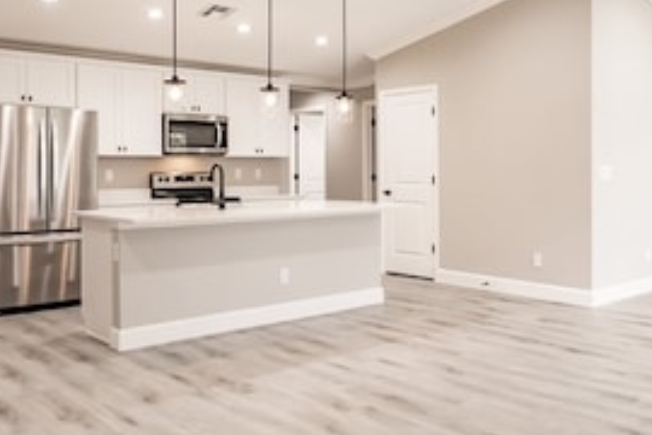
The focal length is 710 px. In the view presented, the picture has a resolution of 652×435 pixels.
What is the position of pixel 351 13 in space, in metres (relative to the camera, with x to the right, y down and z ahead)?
(0.26, -2.01, 6.88)

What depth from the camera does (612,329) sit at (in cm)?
542

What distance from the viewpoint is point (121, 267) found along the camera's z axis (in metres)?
5.03

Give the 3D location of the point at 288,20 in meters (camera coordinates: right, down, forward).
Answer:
(-0.35, -1.93, 6.89)

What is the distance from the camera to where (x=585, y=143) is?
20.1 feet

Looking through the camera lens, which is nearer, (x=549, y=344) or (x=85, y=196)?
(x=549, y=344)

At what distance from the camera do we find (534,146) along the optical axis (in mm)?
6580

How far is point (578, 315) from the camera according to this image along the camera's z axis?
5.92m

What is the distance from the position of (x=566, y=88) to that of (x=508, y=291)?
6.66 feet

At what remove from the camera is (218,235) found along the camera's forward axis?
5494 mm

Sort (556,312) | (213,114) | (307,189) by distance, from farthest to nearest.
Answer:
(307,189), (213,114), (556,312)

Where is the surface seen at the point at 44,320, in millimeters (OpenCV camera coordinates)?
(-2340, 849, 6173)

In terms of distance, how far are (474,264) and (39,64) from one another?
472 centimetres

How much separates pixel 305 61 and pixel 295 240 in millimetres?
3168

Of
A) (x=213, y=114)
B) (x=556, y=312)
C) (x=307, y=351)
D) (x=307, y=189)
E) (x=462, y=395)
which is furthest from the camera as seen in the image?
(x=307, y=189)

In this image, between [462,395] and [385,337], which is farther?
[385,337]

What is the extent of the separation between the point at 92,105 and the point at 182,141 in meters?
1.03

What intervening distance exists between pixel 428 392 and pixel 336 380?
1.89 ft

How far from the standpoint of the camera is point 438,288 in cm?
729

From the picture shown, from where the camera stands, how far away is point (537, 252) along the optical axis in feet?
21.7

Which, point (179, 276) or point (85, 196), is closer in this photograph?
point (179, 276)

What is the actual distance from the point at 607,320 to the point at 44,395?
13.8 ft

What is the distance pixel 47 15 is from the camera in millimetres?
6320
